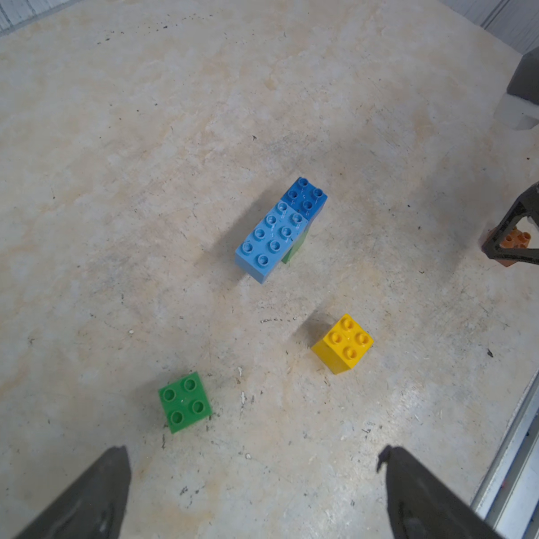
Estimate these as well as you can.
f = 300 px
> If I wanted my jaws lined up with the yellow brick at column 342, row 346, how far would I slide sideways, in cm?
right by 7.7 cm
> Would you say the green brick at column 181, row 395 is left or right of the gripper?
left
> Quick check: fingertips to the yellow brick at column 342, row 346, along the approach axis, how far, in cm?
13.5 cm
